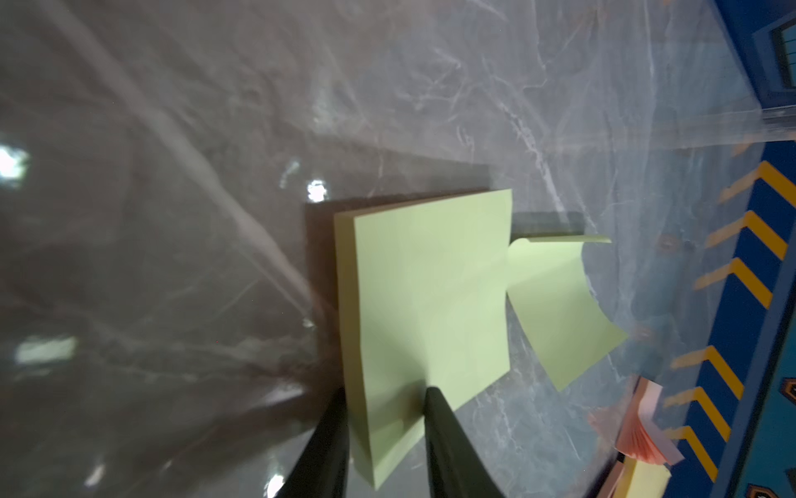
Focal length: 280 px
Question: What is the forward (approach-axis) distance from the jaw tips to the single thin green page at pixel (555, 309)? Use a full sentence.
Answer: Along where the gripper points, the separation between its tips and the single thin green page at pixel (555, 309) is 2.0 in.

Question: Which way should the end effector shift to line up with the single thin green page at pixel (555, 309), left or right? Use a full sentence.
Answer: Measured against the claw, the single thin green page at pixel (555, 309) lies right.

